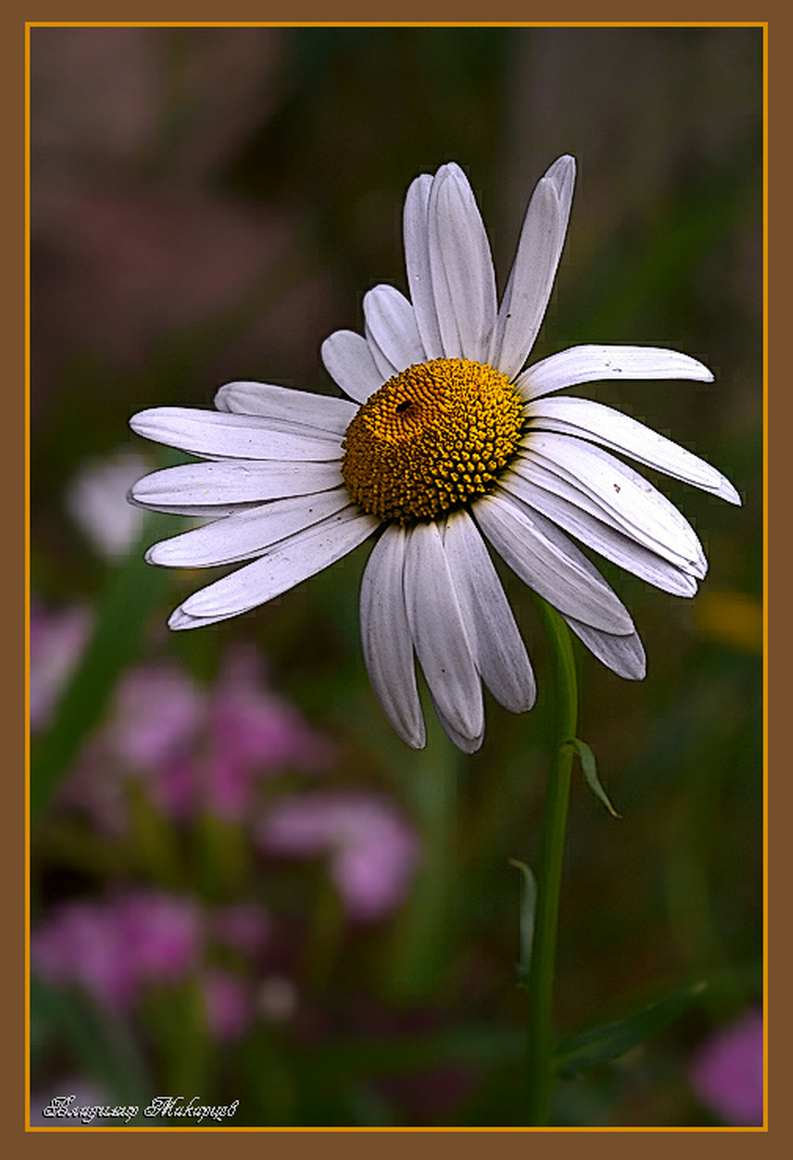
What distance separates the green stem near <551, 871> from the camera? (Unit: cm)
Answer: 18.5 centimetres
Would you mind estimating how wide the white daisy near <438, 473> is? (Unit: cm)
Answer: 5.9 centimetres
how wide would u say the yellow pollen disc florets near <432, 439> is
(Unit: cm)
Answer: 2.0 centimetres
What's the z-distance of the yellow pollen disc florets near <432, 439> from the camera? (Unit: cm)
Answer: 18.3 centimetres
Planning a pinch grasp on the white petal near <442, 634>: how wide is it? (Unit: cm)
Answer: 0.5 centimetres
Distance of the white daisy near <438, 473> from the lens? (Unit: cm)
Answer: 18.4 centimetres
